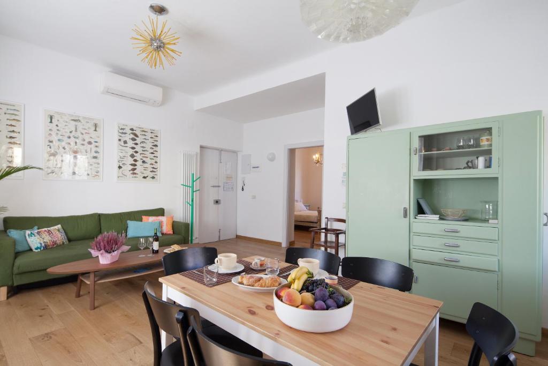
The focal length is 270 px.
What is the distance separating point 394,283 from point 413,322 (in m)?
0.62

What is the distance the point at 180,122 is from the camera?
17.2 ft

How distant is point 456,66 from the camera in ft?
8.68

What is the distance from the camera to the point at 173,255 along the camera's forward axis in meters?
1.83

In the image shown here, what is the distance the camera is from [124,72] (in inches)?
173

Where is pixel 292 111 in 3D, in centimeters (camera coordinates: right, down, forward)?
(37, -144, 543)

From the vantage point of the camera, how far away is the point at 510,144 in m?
2.11

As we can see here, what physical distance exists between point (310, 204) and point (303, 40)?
6.60 m

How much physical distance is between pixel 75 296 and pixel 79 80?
3.01 meters

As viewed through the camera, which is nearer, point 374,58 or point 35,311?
point 35,311

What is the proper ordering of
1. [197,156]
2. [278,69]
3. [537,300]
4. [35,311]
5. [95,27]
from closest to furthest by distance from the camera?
[537,300] < [35,311] < [95,27] < [278,69] < [197,156]

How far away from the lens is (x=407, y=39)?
2.95m

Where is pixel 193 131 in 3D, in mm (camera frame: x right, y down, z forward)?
(-1635, -1043, 5480)

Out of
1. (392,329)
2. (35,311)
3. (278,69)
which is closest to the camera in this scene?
(392,329)

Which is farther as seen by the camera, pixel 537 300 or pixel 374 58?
pixel 374 58

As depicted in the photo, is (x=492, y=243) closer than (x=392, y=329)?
No

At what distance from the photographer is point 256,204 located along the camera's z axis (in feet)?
20.3

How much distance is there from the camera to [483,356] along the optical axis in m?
2.09

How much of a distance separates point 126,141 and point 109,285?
228 centimetres

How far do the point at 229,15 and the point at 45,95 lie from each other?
9.25 feet

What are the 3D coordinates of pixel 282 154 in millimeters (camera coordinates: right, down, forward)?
(176, -601, 5723)

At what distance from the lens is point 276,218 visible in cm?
581

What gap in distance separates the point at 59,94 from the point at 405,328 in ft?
15.8
